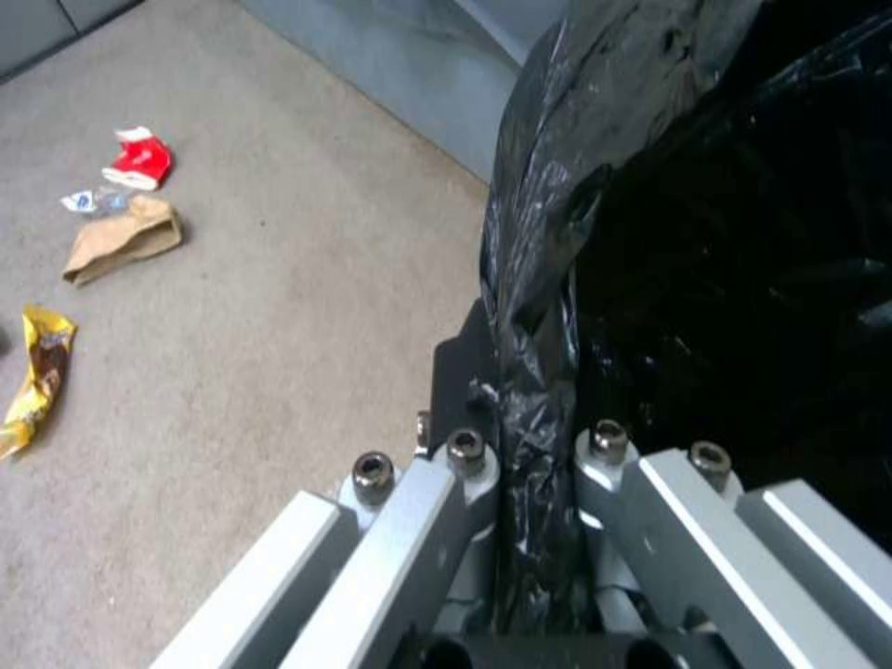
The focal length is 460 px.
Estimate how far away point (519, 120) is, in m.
0.129
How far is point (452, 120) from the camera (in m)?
0.654
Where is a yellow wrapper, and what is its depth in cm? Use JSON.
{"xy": [35, 376], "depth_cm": 63.4}
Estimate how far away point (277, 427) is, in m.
0.547
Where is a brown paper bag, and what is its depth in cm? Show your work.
Pixel: (122, 241)
Edge pixels: (68, 255), (177, 212)
Size in pixels = sqrt((177 - 68)^2 + (255 - 212)^2) = 117 px
Physical size: about 18.8 cm
Distance from the camera = focal length * physical size / size in pixels = 460 * 18.8 / 117 = 73.9 cm
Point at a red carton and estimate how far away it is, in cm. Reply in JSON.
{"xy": [138, 161], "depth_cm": 86.0}
